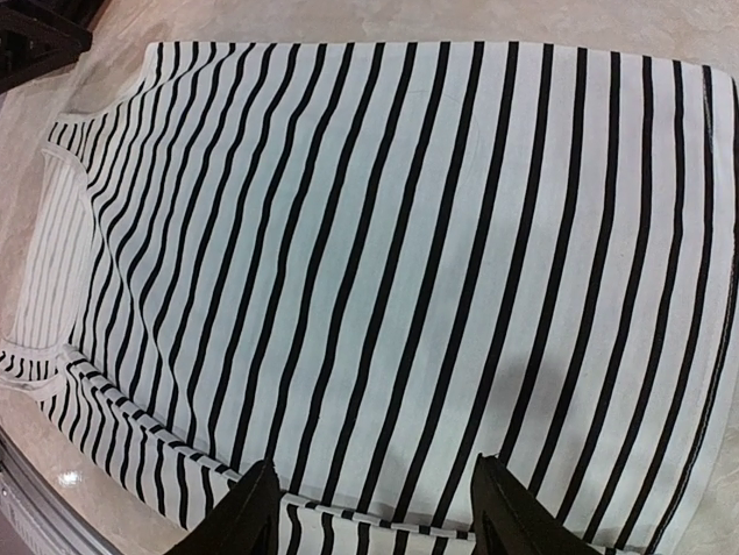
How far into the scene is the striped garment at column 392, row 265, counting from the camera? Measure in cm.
18.4

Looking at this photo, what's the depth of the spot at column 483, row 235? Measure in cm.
17.3

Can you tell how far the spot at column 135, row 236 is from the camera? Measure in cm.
23.8

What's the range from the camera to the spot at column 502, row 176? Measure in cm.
17.4

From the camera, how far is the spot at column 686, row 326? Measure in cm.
14.0

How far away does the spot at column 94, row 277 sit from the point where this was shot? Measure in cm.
24.9

